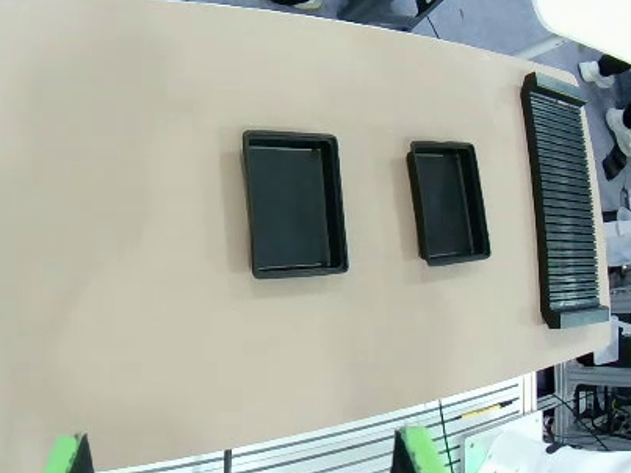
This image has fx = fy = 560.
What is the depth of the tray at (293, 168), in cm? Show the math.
Physical span ≈ 18.7 cm
Opposite edges: (290, 133), (300, 274)
Span in the image = √((300 - 290)² + (274 - 133)²) = 141 px
Depth = focal length · physical span / span in the image = 560 · 18.7 / 141 = 74.3 cm
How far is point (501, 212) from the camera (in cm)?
91.3
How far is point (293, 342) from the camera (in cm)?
73.9
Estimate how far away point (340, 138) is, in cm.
78.9
